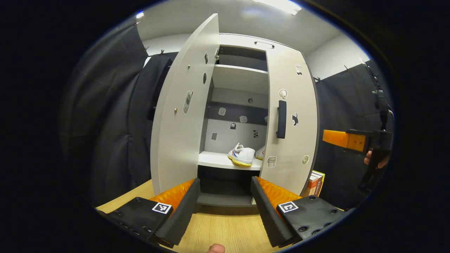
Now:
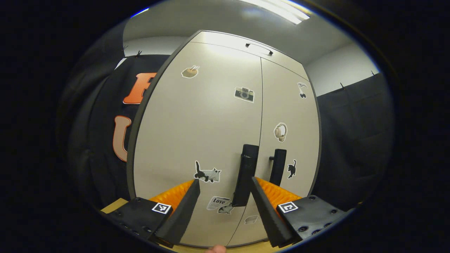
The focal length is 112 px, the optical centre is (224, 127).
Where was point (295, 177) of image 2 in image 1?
[299, 128]
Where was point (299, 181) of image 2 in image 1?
[303, 132]
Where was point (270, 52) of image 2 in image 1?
[273, 46]
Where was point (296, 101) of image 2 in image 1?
[293, 78]
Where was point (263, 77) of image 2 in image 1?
[268, 65]
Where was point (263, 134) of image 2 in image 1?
[271, 96]
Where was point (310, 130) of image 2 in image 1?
[307, 97]
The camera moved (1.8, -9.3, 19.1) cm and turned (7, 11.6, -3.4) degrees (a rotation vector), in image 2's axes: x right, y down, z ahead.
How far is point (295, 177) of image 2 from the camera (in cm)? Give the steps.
Match in image 1: (299, 128)
Lens distortion: too large to triangulate
Depth: about 24.3 cm
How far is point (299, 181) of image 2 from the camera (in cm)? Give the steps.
Match in image 1: (303, 132)
Lens distortion: too large to triangulate
Depth: about 24.6 cm
